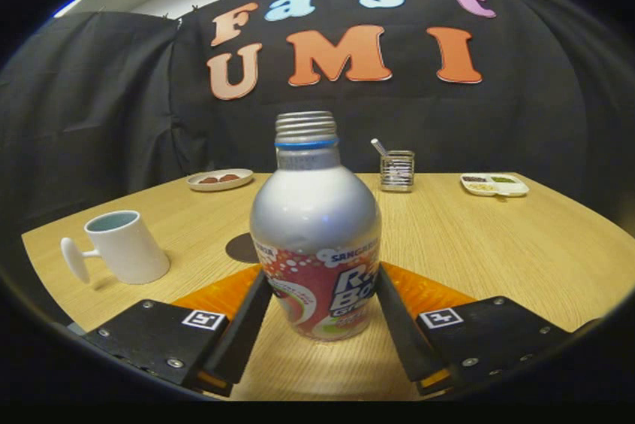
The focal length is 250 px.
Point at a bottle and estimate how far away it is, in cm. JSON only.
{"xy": [316, 232], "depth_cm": 9.8}
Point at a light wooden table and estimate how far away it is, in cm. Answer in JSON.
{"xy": [505, 247], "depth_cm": 25.9}
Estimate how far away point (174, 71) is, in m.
0.999
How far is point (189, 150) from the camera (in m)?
1.103
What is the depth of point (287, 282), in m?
0.112
